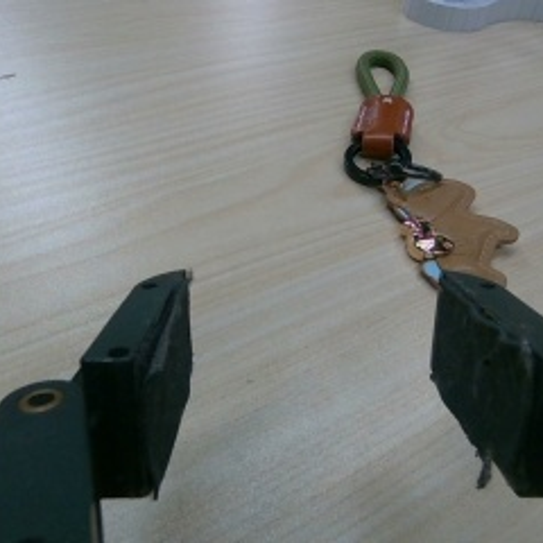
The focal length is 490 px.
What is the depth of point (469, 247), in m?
0.168
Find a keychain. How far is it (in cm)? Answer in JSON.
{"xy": [455, 238], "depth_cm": 17.1}
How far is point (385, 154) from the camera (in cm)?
20.4
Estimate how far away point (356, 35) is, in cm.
30.8
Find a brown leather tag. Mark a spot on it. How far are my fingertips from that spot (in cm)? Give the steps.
Where the fingertips would meet: pixel (318, 299), depth ≈ 11.2 cm
Brown leather tag: pixel (435, 202), depth ≈ 18.3 cm
Forward = object depth − fingertip depth = 18.3 − 11.2 = 7.1 cm
Right of the fingertips ≈ 5.1 cm
Down from the fingertips ≈ -3.2 cm
Straight-line distance = √(forward² + right² + down²) = √(7.1² + 5.1² + (-3.2)²) = 9.3 cm
